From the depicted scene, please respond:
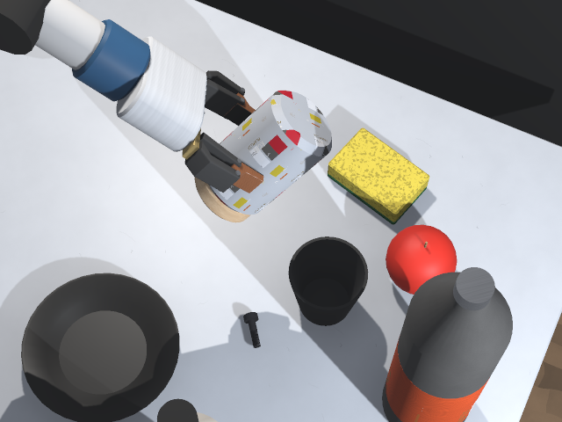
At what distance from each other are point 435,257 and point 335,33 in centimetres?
52.3

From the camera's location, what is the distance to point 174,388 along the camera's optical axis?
3.782 ft

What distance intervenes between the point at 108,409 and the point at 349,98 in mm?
450

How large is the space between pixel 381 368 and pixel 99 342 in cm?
29.2

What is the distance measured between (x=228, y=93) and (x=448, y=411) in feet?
1.152

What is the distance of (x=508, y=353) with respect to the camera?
46.15 inches

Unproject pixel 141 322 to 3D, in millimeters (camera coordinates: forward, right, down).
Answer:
(1177, -145, 116)

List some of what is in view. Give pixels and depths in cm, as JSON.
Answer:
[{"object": "plate", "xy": [100, 348], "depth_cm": 116.6}, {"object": "bottle", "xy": [447, 348], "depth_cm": 91.0}]

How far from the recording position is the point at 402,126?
1.290 meters

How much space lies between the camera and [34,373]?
1.139 metres

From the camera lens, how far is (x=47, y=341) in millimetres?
1162

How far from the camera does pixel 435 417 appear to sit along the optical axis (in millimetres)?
1045

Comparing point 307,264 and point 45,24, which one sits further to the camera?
point 307,264

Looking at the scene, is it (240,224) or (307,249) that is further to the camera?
(240,224)

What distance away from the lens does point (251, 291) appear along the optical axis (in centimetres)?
120.0

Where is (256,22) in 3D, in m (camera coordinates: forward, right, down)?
(1.637, -0.035, -0.273)

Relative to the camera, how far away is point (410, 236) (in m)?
1.160
